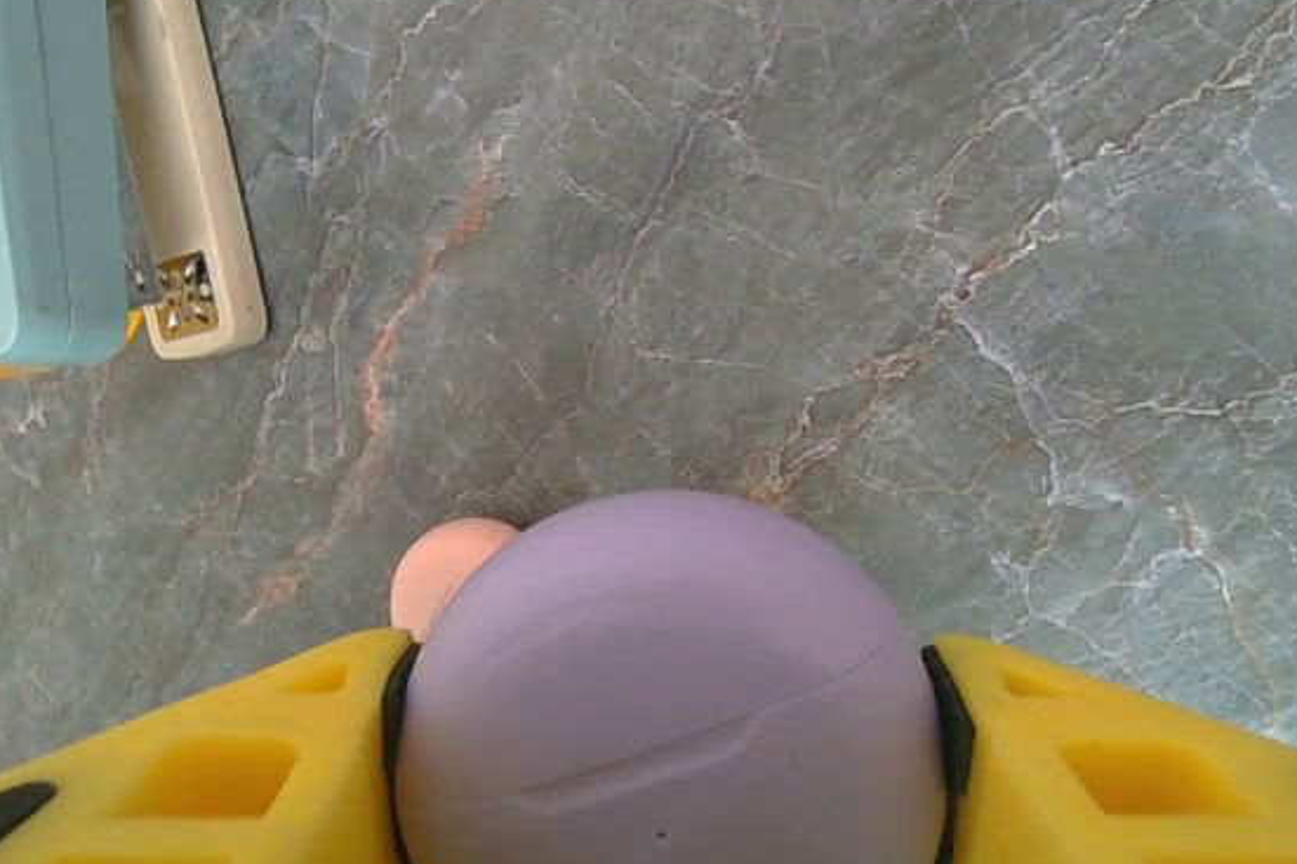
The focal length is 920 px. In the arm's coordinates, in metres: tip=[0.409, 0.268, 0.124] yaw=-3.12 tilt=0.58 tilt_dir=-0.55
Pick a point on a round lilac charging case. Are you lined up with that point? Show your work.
Round lilac charging case: pixel (672, 721)
Going straight down, the gripper lands at: (683, 682)
Offset right in the image ≈ 0.008 m
Offset up in the image ≈ 0.008 m, ignoring height (the point only appears below the landing spot because of the viewpoint)
Image right, in the arm's axes = (cos(yaw), sin(yaw)) = (cos(-3.12), sin(-3.12)) = (-1.000, -0.022)
Image up, in the arm's axes = (-sin(yaw), cos(yaw)) = (0.022, -1.000)
Move = offset right * image right + offset up * image up = 0.008 * (-1.000, -0.022) + 0.008 * (0.022, -1.000) = (-0.008, -0.008) m
Target = tip + move = (0.409, 0.268) + (-0.008, -0.008) = (0.401, 0.260) m
Length of the move = sqrt((-0.008)^2 + (-0.008)^2) = 0.011 m
Lined up (within 0.02 m)? 0.011 < 0.02, so yes
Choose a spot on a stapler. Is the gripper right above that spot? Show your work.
Stapler: pixel (60, 85)
Going straight down, the gripper lands at: (683, 682)
Offset right in the image ≈ -0.202 m
Offset up in the image ≈ 0.075 m
Image right, in the arm's axes = (cos(yaw), sin(yaw)) = (cos(-3.12), sin(-3.12)) = (-1.000, -0.022)
Image up, in the arm's axes = (-sin(yaw), cos(yaw)) = (0.022, -1.000)
Move = offset right * image right + offset up * image up = -0.202 * (-1.000, -0.022) + 0.075 * (0.022, -1.000) = (0.204, -0.071) m
Target = tip + move = (0.409, 0.268) + (0.204, -0.071) = (0.613, 0.197) m
Length of the move = sqrt(0.204^2 + (-0.071)^2) = 0.216 m
Lined up (within 0.02 m)? 0.216 >= 0.02, so no
